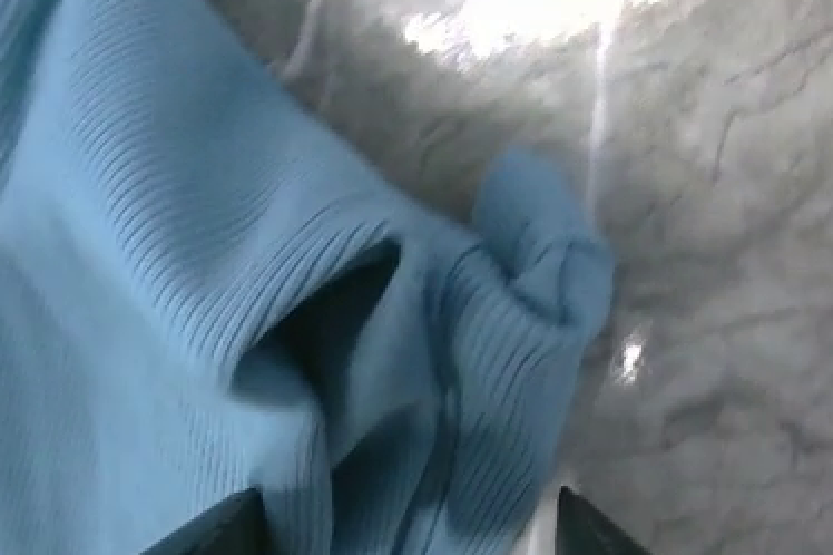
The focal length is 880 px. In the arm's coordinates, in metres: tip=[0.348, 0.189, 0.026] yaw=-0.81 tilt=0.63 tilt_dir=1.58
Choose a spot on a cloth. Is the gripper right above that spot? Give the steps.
Cloth: at (54, 288)
Going straight down, the gripper lands at: (405, 516)
Offset right in the image ≈ -0.061 m
Offset up in the image ≈ 0.035 m
Image right, in the arm's axes = (cos(yaw), sin(yaw)) = (cos(-0.81), sin(-0.81)) = (0.689, -0.724)
Image up, in the arm's axes = (-sin(yaw), cos(yaw)) = (0.724, 0.689)
Move = offset right × image right + offset up × image up = -0.061 × (0.689, -0.724) + 0.035 × (0.724, 0.689) = (-0.017, 0.068) m
New position = tip + move = (0.348, 0.189) + (-0.017, 0.068) = (0.331, 0.257) m
Length of the move = √((-0.017)² + 0.068²) = 0.070 m
Lined up (within 0.02 m)? 0.070 ≥ 0.02, so no
